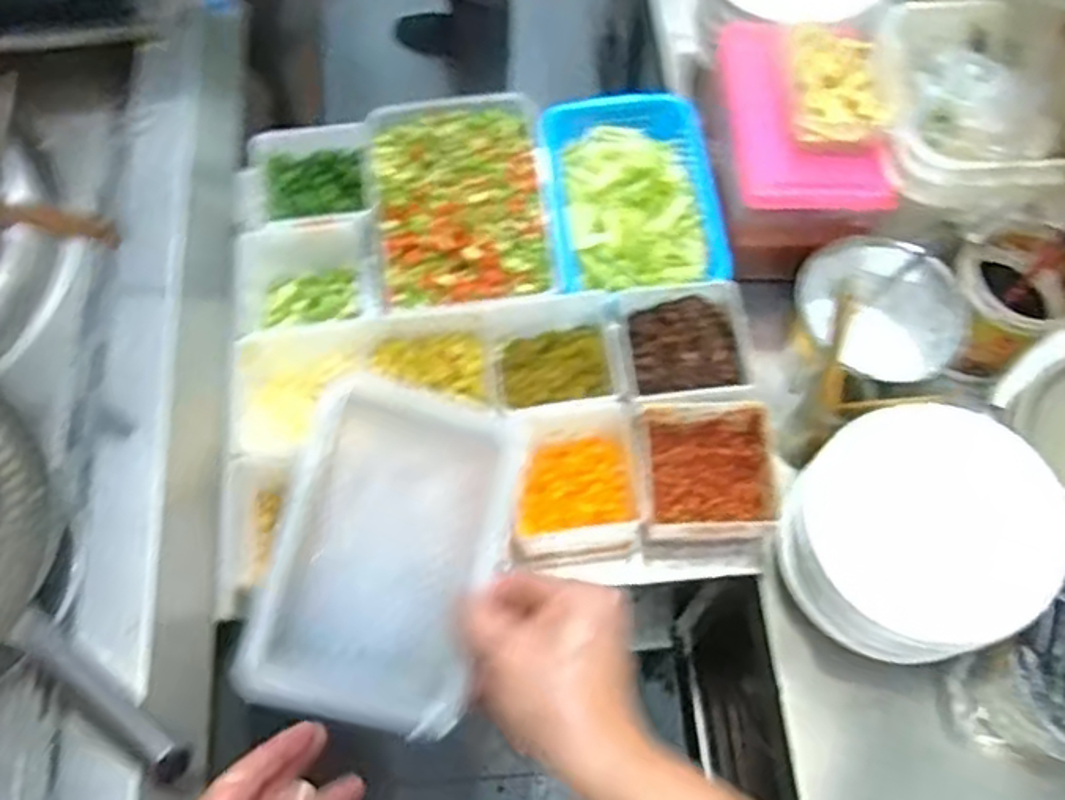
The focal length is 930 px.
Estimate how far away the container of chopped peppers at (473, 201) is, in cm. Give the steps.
Edge pixels: (445, 99), (472, 302)
True span ~ 20.9 cm
Span in pixels = sqrt((472 - 445)**2 + (302 - 99)**2) = 205 px
Depth = focal length * true span / span in pixels = 930 * 20.9 / 205 = 94.8 cm
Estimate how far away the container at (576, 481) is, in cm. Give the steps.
Edge pixels: (577, 401), (577, 561)
True span ~ 14.4 cm
Span in pixels = 561 - 401 = 160 px
Depth = focal length * true span / span in pixels = 930 * 14.4 / 160 = 83.7 cm
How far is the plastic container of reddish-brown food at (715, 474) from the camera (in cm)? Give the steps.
Edge pixels: (707, 403), (707, 565)
True span ~ 14.8 cm
Span in pixels = 565 - 403 = 162 px
Depth = focal length * true span / span in pixels = 930 * 14.8 / 162 = 85.0 cm
